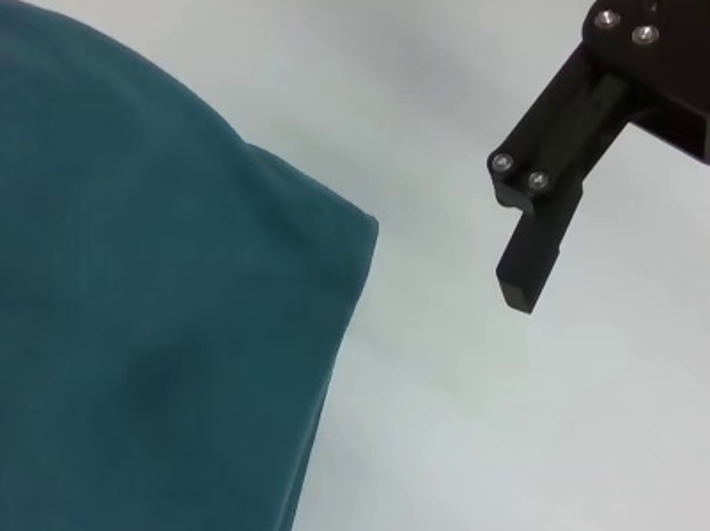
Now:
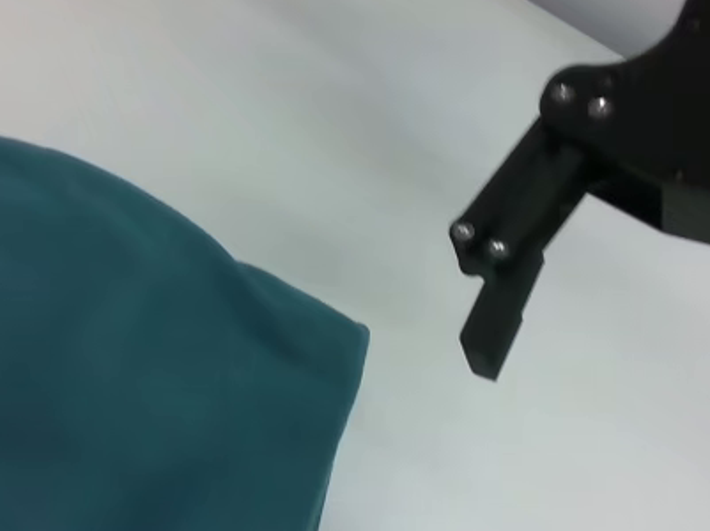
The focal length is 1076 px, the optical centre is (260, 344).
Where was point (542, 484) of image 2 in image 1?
[544, 390]
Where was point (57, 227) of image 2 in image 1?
[62, 93]
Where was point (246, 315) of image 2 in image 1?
[255, 197]
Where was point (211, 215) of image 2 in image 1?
[218, 105]
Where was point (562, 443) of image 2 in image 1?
[565, 352]
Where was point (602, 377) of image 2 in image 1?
[608, 291]
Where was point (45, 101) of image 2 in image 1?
out of view
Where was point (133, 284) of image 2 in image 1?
[140, 156]
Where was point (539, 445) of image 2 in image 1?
[542, 352]
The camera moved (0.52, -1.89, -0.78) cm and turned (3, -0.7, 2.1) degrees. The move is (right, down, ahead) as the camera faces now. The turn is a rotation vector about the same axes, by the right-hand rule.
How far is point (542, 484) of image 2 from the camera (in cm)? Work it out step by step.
In image 1: (544, 390)
Lens distortion: small
With the camera's turn undone = (544, 390) rotated by (-3, 0.7, -2.1) degrees = (562, 436)
Parallax in y = 436 - 484 = -48 px
Pixels from centre = 436 - 344 = 92 px
Depth = (focal length × move down - pixels from centre × move ahead) / parallax = (1076 × (-1.89) - 92 × (-0.78)) / (-48) = (-2033.64 - (-71.76)) / (-48) = -1961.88 / (-48) = 40.9 cm
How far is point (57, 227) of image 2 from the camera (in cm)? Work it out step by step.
In image 1: (62, 93)
Lens distortion: small
With the camera's turn undone = (62, 93) rotated by (-3, 0.7, -2.1) degrees = (70, 159)
Parallax in y = 159 - 227 = -68 px
Pixels from centre = 159 - 344 = -185 px
Depth = (focal length × move down - pixels from centre × move ahead) / parallax = (1076 × (-1.89) - (-185) × (-0.78)) / (-68) = (-2033.64 - 144.3) / (-68) = -2177.94 / (-68) = 32.0 cm
